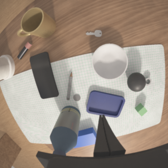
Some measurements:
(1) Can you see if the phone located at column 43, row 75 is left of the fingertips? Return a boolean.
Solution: true
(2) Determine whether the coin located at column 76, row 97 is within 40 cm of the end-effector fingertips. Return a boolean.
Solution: true
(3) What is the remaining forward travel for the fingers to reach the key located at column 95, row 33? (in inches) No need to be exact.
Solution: Roughly 7 in.
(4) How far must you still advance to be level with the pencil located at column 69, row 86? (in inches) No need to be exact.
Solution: I'd say 7 in.
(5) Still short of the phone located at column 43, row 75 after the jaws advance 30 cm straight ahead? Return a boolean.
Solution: false
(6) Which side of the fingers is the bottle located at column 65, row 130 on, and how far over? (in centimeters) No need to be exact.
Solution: Close to 7 cm left.
